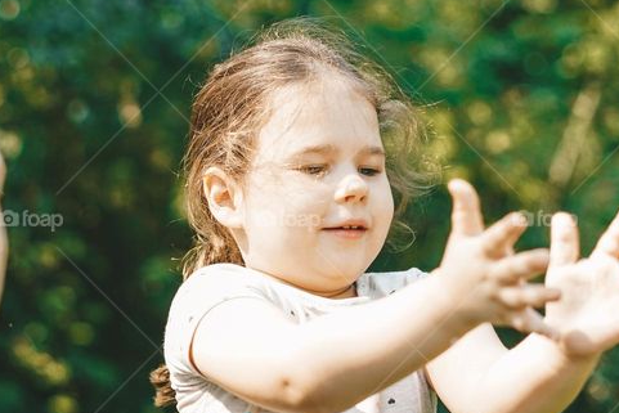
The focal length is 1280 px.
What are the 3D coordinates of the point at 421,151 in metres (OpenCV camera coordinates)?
(0.26, -0.13, 2.99)

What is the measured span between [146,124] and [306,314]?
5.47 meters

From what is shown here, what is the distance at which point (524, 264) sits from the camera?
143 cm

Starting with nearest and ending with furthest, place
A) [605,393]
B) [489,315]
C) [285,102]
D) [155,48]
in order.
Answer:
[489,315], [285,102], [155,48], [605,393]

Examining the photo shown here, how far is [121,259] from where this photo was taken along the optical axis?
7.66m

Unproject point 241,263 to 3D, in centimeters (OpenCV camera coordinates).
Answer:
(-13, 11, 237)

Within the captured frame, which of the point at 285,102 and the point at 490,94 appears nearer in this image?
the point at 285,102

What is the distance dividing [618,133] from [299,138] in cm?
730

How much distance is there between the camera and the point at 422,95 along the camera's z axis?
7.72 metres

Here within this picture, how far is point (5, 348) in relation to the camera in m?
7.10

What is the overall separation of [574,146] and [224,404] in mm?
7825

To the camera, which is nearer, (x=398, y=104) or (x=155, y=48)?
(x=398, y=104)

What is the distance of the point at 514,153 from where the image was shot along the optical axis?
29.5 feet

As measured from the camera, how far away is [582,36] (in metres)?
9.11

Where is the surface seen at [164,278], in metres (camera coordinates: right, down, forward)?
(-0.84, 0.42, 7.37)

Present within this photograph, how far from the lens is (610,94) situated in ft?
30.0

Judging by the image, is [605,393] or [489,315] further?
[605,393]

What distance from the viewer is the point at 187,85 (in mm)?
6891

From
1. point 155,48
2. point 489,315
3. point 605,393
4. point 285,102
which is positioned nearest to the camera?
point 489,315

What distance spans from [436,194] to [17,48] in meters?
2.72

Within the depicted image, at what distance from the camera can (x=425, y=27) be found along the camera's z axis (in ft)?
26.4

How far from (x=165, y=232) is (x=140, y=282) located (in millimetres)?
335

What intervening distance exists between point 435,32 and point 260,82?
6.13m
